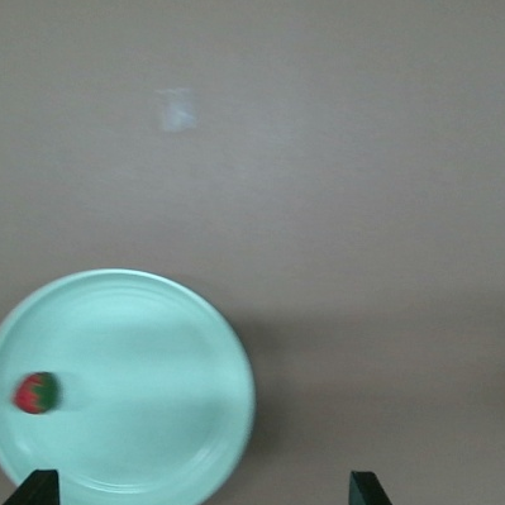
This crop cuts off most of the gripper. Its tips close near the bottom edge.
Is the pale mint-green plate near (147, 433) located on the left relative to the gripper in this image? Yes or no?
=> yes
How much left-right adjustment before the fingers are lined up with the red strawberry near (37, 392), in cm? No need to be exact. Answer in a sentence.
=> The TCP must translate sideways to align with the red strawberry near (37, 392), by 13 cm left.
If we only count the gripper's forward direction, how far is the pale mint-green plate from the fingertips, in cm? No need to be exact. Answer in a sentence.
=> Moving straight along its axis, the tool tip reaches the level of the pale mint-green plate after 22 cm.
Going 9 cm along the direction the fingers point: short of the red strawberry near (37, 392) still? Yes or no?
=> yes
